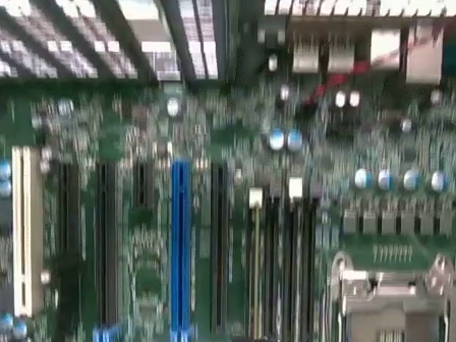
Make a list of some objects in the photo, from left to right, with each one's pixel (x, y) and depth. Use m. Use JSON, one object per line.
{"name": "white PCI slot", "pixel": [27, 211], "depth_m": 0.207}
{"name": "black PCIe slot", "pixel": [106, 231], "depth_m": 0.220}
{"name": "black RAM slot", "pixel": [144, 176], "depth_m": 0.212}
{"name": "black RAM slot", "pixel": [219, 172], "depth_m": 0.215}
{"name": "black RAM slot", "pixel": [249, 224], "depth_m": 0.220}
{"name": "black RAM slot", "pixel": [271, 239], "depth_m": 0.220}

